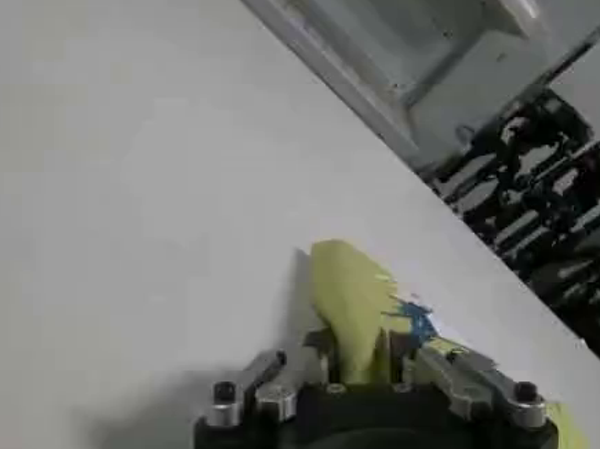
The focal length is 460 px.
farther one between the surface at 530,62 and the surface at 549,194 = surface at 549,194
further back: the surface at 495,159 or the surface at 450,240 = surface at 495,159
estimated depth of the surface at 391,17 (m) = 1.235
measured depth of the surface at 578,389 (m) = 0.503
the surface at 542,236 z distance from camera (m) = 1.410
point-to-point distance the surface at 578,389–the surface at 391,17 (m) = 1.058
real distance the surface at 549,194 to the surface at 542,236 (m) = 0.245
